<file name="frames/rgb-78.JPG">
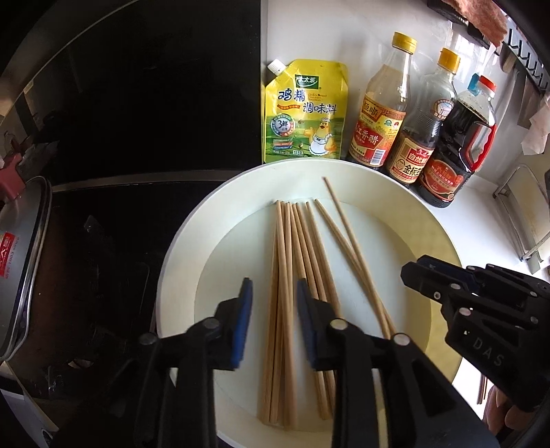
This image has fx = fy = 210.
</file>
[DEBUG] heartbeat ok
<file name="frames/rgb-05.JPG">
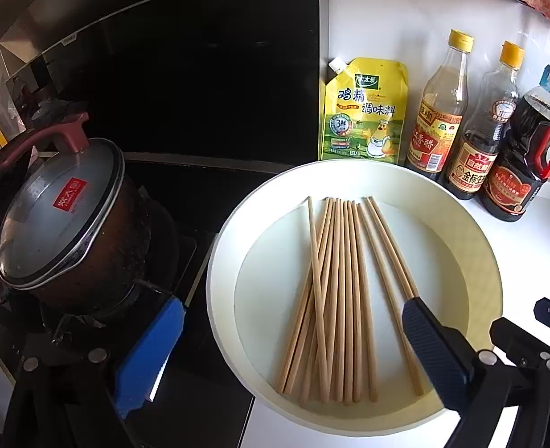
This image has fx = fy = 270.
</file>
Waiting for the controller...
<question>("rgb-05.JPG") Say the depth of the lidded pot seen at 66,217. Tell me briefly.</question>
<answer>About 17.8cm.</answer>
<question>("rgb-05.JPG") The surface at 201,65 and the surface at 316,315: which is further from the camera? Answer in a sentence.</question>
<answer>The surface at 201,65 sits farther back.</answer>
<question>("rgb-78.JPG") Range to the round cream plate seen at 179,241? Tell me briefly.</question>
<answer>Depth: 16.3cm.</answer>
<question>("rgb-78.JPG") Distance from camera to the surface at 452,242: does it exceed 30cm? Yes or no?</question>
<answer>no</answer>
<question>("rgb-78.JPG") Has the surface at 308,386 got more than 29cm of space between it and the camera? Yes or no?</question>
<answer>no</answer>
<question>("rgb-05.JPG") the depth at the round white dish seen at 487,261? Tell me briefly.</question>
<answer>About 22.2cm from the camera.</answer>
